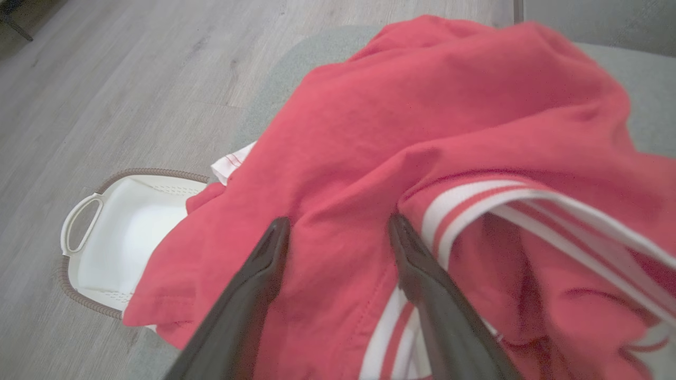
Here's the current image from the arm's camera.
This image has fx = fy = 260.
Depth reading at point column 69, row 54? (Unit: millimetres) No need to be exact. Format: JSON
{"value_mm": 870}
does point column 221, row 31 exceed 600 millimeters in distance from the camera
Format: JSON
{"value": true}
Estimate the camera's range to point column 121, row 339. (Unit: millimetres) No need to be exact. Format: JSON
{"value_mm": 464}
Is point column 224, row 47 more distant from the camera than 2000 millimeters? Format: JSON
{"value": false}
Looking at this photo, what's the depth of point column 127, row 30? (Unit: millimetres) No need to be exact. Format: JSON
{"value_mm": 883}
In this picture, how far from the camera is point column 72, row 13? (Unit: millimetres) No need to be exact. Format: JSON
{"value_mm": 984}
